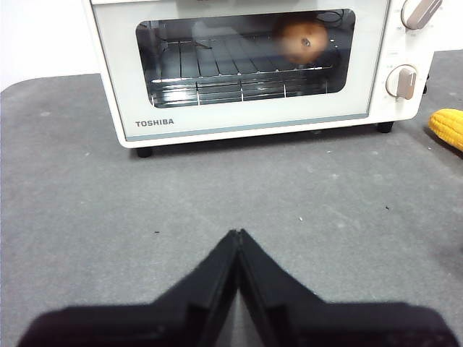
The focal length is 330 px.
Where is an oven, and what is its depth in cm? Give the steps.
Position in the image: (245, 125)
Endpoints: (102, 78), (427, 78)
Size in the image = 427 - 102 = 325 px
Actual size ≈ 35.7 cm
Depth = focal length * actual size / size in the image = 330 * 35.7 / 325 = 36.2 cm
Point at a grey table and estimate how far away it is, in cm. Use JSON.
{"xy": [108, 209], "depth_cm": 32.6}
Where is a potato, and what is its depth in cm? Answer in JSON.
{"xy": [304, 41], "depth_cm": 34.6}
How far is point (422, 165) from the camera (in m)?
0.373
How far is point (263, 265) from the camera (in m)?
0.098
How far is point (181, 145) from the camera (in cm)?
42.6
